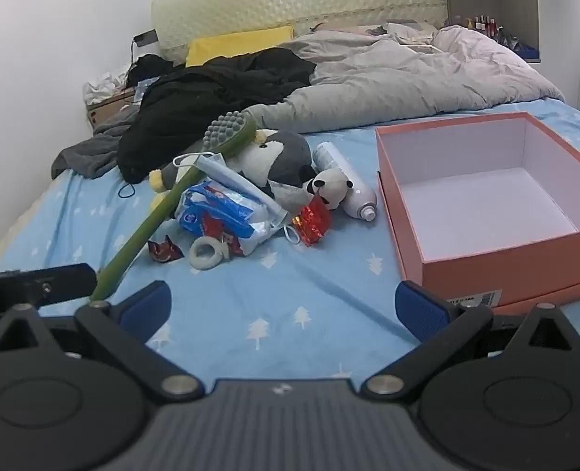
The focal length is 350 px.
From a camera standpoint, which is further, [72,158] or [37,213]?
[72,158]

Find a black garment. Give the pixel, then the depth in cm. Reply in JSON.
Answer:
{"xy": [212, 97], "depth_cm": 82.0}

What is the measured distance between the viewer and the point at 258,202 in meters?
0.574

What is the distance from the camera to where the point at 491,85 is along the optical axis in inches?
32.12

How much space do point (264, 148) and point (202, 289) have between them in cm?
28.9

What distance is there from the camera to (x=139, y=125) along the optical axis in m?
0.842

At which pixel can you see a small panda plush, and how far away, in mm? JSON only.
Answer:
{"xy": [332, 187], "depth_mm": 537}

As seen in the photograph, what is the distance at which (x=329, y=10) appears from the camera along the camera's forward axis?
1745 mm

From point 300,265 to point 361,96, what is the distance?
0.505 m

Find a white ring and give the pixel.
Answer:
(207, 253)

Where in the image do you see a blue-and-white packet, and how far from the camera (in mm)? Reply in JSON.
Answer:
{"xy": [226, 215], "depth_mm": 535}

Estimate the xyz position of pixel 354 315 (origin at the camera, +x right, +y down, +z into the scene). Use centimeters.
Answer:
(8.0, 10.1, 42.6)

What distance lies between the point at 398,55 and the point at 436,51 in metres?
0.270

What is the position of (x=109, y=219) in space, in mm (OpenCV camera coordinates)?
(-414, -29, 732)

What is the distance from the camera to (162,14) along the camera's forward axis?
1.804 meters

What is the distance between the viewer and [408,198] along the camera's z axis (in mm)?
594

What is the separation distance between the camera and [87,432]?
0.136 feet

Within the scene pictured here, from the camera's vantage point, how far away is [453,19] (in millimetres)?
1695

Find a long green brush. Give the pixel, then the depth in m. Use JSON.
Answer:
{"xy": [155, 220], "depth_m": 0.576}

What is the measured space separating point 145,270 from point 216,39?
69.66 inches

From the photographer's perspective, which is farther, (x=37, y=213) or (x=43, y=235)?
(x=37, y=213)

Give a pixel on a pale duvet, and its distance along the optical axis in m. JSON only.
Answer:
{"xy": [410, 78], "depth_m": 0.805}

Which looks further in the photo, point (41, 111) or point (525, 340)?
point (41, 111)
